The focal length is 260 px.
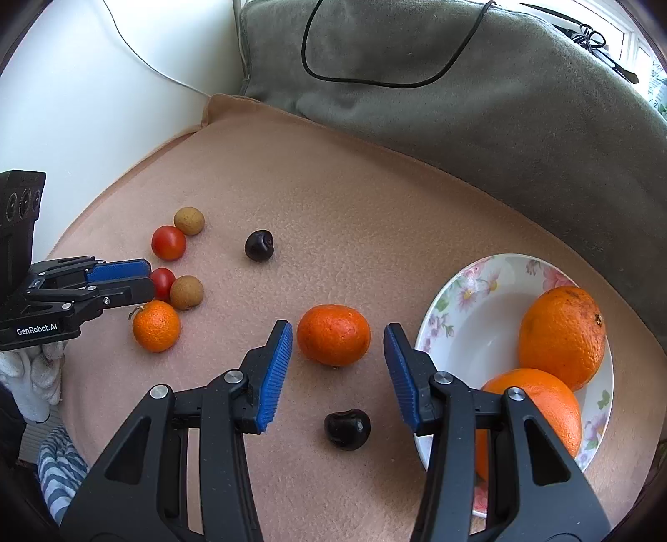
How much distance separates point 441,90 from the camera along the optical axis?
16.9 cm

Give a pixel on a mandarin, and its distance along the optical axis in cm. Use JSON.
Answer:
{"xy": [334, 334], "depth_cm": 13.0}

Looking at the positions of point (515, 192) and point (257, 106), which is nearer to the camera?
point (515, 192)

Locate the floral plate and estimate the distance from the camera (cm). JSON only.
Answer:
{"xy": [471, 317], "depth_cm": 14.8}

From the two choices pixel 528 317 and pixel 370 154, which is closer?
pixel 528 317

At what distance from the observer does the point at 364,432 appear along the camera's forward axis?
11.2cm

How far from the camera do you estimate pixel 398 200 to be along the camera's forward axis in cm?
22.8

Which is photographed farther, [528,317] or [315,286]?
[315,286]

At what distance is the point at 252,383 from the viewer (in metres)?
0.076

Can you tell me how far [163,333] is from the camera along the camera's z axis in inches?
5.46

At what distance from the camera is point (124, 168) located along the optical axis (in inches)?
10.92

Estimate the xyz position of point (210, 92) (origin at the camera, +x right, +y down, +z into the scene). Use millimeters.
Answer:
(-206, -282, 319)

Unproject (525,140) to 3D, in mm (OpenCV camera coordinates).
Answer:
(148, -96, 142)

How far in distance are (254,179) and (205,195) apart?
5.6 centimetres

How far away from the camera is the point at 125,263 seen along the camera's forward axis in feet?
0.514

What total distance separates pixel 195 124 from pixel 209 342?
14.60 inches

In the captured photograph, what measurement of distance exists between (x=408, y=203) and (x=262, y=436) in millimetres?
217

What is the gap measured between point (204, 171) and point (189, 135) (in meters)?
0.140

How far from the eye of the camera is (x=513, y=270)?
15.4cm
